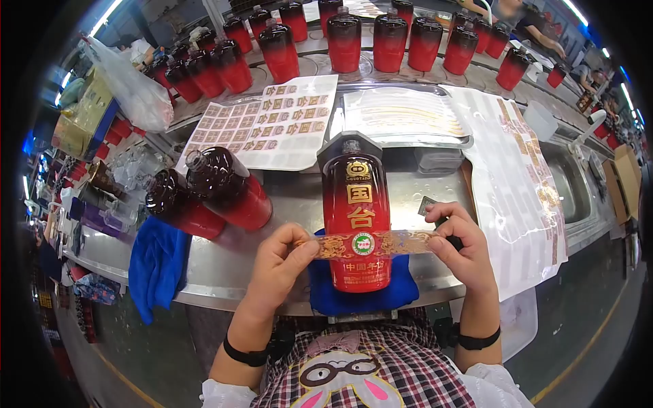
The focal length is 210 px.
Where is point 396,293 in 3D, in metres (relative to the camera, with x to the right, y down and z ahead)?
(0.082, 0.111, 0.270)

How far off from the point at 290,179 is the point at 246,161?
0.307 feet

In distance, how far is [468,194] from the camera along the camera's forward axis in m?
0.363

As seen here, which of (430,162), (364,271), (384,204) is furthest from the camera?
(430,162)

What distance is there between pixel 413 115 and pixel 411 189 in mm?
153

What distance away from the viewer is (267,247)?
22.5 cm

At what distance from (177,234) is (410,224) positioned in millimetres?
478

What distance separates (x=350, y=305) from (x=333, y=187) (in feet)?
0.519

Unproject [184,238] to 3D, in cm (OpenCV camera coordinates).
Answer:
(-32.7, 5.3, 36.2)

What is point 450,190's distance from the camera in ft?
1.201

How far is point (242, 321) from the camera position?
22.0 cm

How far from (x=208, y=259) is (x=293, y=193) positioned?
0.716 ft

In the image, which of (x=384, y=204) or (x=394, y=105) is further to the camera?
(x=394, y=105)

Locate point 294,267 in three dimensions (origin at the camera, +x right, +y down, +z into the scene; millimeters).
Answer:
(-46, 58, 219)

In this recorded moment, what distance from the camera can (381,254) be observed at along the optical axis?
0.751 ft

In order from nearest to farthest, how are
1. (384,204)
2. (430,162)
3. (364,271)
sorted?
(364,271) → (384,204) → (430,162)

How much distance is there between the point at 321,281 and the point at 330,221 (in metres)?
0.088

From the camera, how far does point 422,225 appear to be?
349 mm

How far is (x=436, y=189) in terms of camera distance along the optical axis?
14.54 inches

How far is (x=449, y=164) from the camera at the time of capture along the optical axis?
354 mm

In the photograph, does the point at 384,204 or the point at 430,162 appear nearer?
the point at 384,204

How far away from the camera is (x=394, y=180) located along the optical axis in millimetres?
379
